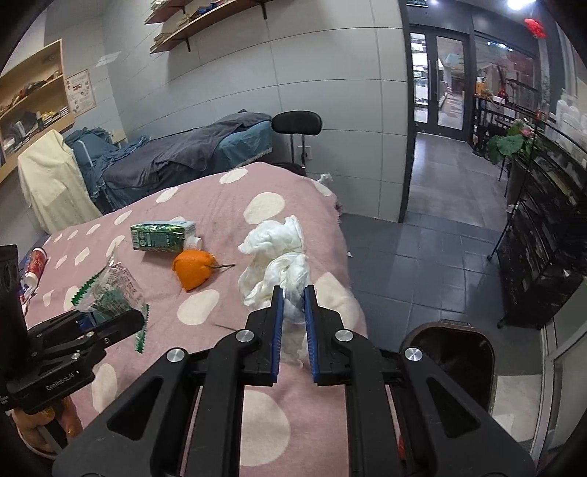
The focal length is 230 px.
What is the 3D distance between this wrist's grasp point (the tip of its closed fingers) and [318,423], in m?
0.115

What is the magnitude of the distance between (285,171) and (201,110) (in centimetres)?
150.1

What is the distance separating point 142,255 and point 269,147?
3.202 feet

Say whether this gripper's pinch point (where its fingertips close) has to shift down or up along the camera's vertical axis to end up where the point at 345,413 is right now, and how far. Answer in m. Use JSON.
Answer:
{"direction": "down", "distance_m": 0.110}

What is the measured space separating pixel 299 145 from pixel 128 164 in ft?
4.171

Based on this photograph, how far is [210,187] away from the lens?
1.581 feet

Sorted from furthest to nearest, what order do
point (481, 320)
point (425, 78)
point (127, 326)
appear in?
point (425, 78)
point (481, 320)
point (127, 326)

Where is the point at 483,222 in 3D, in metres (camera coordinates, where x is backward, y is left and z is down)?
(-1.434, -1.620, -0.128)

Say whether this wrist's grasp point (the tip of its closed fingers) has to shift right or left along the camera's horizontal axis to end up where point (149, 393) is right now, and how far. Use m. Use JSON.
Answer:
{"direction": "left", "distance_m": 0.048}

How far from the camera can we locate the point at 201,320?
0.255m

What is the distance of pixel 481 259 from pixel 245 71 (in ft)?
6.154

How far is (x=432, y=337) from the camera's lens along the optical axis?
1.160 ft

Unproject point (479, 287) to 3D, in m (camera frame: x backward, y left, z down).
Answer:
(-0.890, -0.988, 0.266)

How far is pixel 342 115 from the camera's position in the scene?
110.9 cm

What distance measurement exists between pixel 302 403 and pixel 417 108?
4553mm

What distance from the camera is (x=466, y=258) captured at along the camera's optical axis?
1054mm

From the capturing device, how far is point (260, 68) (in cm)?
108.3

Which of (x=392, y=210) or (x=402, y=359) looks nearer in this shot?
(x=402, y=359)

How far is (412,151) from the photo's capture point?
41.74 inches

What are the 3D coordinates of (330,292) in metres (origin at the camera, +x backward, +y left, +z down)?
(-0.244, -0.040, 0.060)

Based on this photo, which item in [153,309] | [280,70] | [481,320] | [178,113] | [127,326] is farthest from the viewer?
[178,113]

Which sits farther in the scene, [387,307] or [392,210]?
[392,210]

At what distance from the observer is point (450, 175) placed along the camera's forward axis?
209.3 centimetres

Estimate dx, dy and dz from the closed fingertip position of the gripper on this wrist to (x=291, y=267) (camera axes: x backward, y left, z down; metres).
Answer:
(-0.009, 0.003, -0.018)

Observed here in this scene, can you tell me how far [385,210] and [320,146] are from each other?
58.2cm

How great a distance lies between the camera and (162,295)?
305 mm

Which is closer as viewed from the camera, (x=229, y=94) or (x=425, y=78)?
(x=229, y=94)
